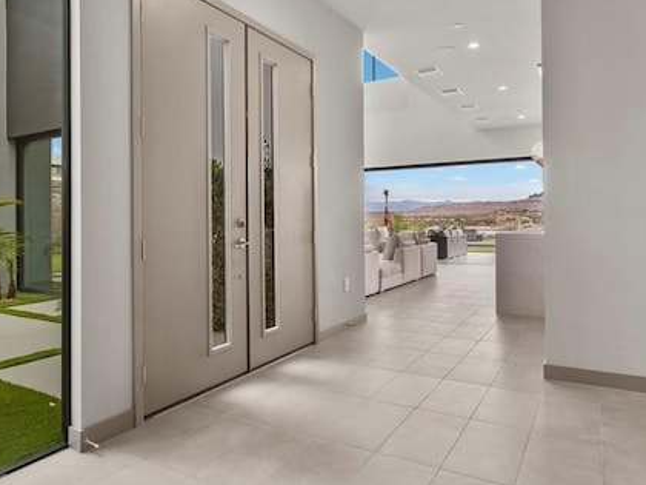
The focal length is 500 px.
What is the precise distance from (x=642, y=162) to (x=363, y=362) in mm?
2341

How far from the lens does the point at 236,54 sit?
11.4 ft

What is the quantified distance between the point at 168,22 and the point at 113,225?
1280 millimetres

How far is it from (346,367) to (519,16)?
397 cm

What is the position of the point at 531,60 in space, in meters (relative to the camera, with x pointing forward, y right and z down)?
(6.78, 2.78, -2.45)

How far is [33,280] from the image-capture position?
3124mm

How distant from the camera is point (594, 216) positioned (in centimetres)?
348

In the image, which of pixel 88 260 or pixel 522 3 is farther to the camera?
pixel 522 3

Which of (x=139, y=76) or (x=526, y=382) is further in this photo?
(x=526, y=382)

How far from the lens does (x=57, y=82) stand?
2.75 m

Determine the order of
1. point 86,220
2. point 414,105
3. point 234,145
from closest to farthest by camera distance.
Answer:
1. point 86,220
2. point 234,145
3. point 414,105

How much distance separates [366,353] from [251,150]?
1897 millimetres

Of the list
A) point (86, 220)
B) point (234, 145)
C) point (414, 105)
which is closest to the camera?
point (86, 220)

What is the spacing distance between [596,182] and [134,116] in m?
2.98

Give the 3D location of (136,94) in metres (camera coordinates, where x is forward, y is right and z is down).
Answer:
(2.67, -1.03, -0.81)

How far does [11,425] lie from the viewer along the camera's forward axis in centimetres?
273

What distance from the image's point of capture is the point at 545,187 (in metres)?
3.62

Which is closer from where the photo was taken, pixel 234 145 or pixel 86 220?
pixel 86 220

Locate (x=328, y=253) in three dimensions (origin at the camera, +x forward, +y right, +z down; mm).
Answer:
(4765, 42, 94)

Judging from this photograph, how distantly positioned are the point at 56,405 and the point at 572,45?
4.07 meters

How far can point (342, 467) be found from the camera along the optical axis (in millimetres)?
2339

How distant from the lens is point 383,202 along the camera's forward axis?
14.1 m

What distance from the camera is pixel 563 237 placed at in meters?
3.57
